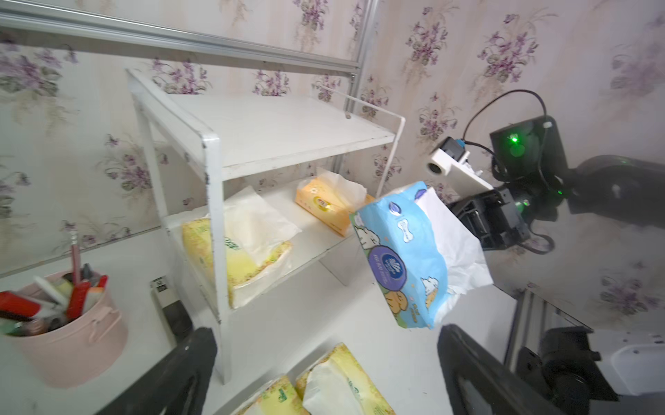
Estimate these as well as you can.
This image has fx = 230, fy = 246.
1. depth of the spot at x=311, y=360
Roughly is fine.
0.40 m
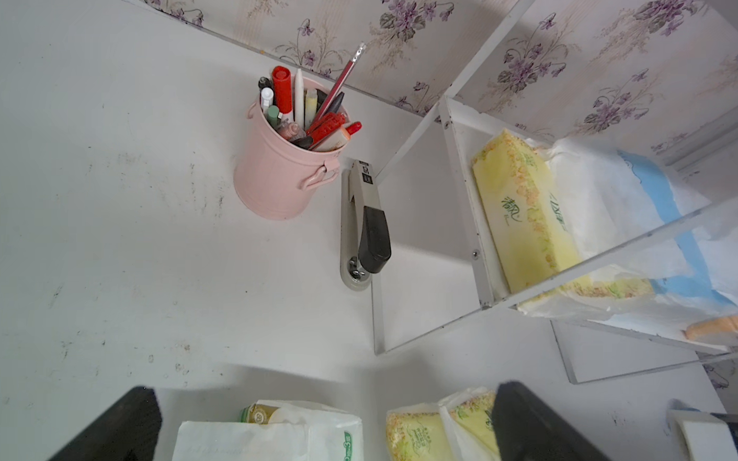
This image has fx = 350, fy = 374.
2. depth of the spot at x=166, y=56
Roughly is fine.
0.40 m
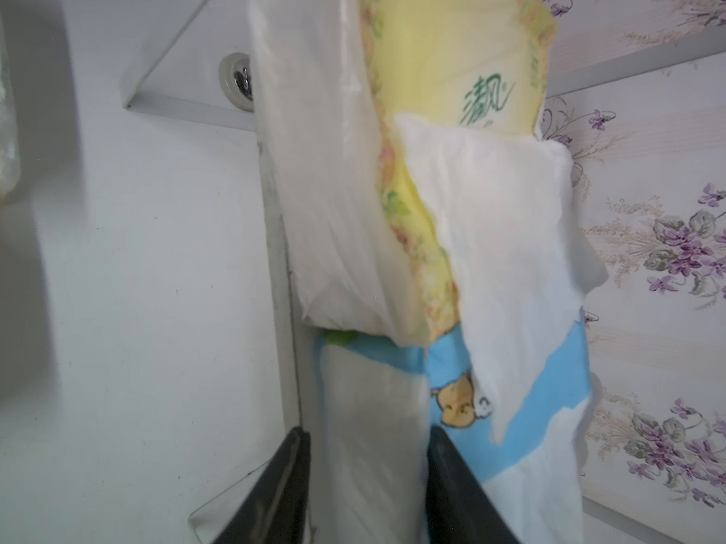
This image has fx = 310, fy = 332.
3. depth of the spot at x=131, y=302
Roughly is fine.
0.20 m
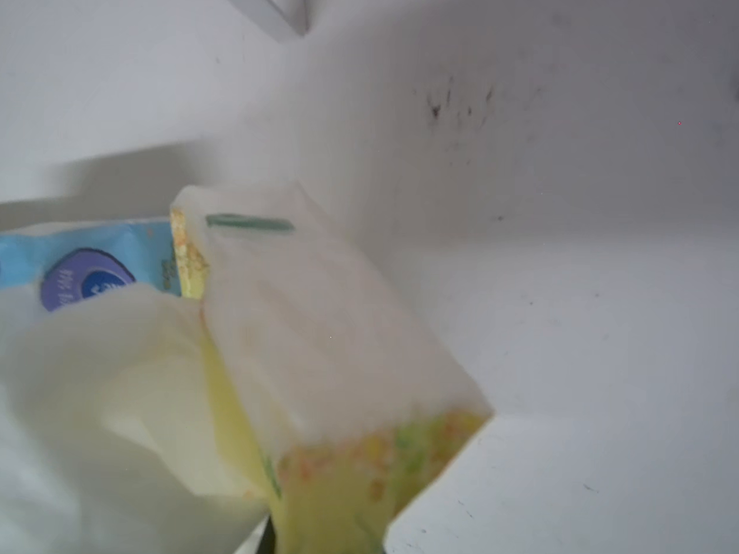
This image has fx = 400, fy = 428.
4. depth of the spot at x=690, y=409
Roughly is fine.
0.18 m
